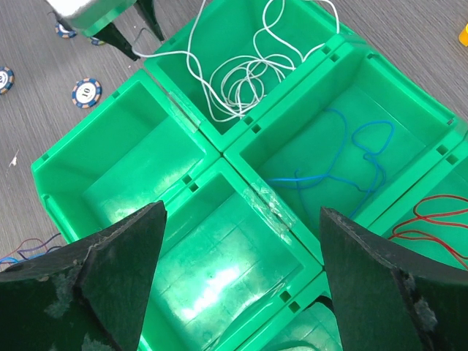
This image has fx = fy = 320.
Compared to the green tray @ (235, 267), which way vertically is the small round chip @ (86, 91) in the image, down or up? up
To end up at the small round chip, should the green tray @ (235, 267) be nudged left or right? left
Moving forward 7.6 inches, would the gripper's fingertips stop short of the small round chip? Yes
